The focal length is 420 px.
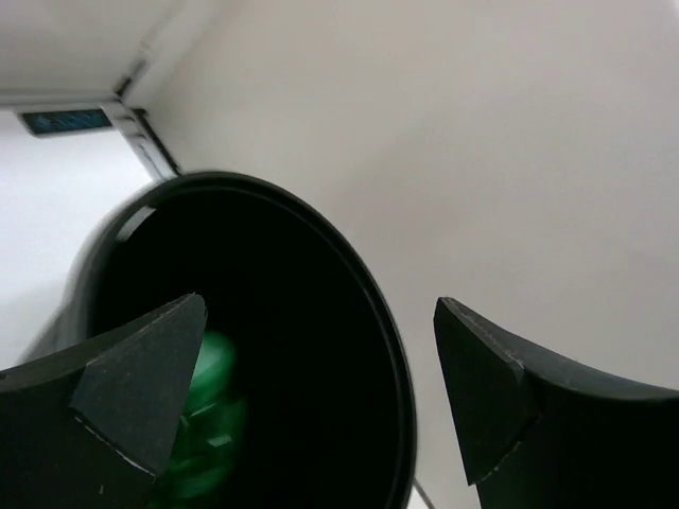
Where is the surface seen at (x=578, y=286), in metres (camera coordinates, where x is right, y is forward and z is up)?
(0.288, 0.480, -0.033)

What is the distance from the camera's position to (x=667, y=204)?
41.5 centimetres

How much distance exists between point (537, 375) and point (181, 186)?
192mm

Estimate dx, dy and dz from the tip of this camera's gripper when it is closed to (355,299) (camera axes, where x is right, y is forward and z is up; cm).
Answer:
(2.4, 17.1, -1.5)

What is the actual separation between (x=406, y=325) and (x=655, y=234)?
310 millimetres

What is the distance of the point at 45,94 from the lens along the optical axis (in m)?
0.485

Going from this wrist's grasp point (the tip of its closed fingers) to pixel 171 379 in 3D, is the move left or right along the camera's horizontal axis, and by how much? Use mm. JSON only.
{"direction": "left", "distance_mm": 42}

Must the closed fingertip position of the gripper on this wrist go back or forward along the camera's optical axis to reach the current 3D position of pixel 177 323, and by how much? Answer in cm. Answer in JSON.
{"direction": "back", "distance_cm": 2.2}

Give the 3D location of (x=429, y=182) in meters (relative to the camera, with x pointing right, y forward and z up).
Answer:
(0.120, 0.513, 0.093)

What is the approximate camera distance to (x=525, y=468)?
0.078 metres

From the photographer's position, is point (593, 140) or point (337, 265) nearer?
point (337, 265)

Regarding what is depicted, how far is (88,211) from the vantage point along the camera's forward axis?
464mm

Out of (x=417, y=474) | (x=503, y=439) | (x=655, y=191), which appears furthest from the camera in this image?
(x=417, y=474)

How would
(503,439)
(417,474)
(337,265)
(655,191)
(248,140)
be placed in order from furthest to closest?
(417,474) > (248,140) > (655,191) > (337,265) > (503,439)

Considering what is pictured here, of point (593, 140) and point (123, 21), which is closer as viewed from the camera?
point (593, 140)

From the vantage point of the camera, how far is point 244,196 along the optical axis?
263 millimetres

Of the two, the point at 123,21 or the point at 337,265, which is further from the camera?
the point at 123,21

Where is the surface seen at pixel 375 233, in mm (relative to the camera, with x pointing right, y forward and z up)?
(59, 569, 34)

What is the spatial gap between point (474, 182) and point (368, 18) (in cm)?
22.4

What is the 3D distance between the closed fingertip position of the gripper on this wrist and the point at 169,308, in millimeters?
50

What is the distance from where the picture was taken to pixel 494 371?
93 mm

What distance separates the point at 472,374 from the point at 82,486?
0.091 metres

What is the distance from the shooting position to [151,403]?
109 millimetres

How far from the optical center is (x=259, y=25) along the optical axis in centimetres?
52.5

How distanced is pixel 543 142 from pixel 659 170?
11.0cm

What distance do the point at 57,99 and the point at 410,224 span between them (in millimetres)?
459

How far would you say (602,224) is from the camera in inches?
17.58
